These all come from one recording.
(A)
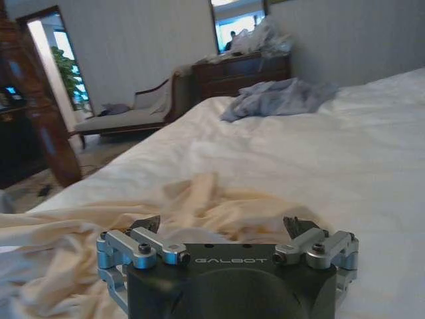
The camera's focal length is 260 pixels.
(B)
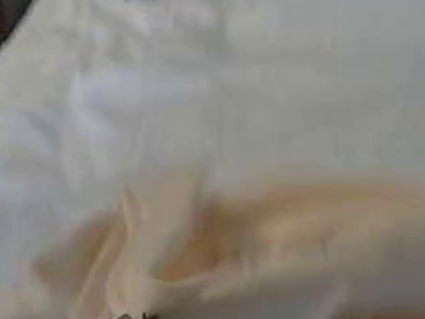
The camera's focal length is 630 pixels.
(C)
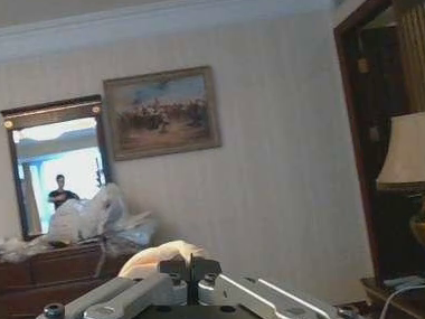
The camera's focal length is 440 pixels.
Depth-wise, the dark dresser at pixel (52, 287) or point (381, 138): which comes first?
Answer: The dark dresser at pixel (52, 287).
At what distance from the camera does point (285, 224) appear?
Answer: 333 cm.
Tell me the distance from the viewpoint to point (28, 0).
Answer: 277 cm.
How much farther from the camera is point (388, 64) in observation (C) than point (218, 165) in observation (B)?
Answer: 267 cm.
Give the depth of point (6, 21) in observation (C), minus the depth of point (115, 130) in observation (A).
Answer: -62 cm.
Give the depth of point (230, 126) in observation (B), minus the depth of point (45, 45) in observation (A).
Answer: -412 cm.
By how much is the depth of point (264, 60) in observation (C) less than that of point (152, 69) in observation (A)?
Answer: 53 cm.
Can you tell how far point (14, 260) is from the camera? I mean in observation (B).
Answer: 50 cm.
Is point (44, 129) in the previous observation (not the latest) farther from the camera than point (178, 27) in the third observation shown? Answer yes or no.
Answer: No.
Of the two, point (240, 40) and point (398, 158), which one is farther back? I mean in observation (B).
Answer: Point (240, 40).
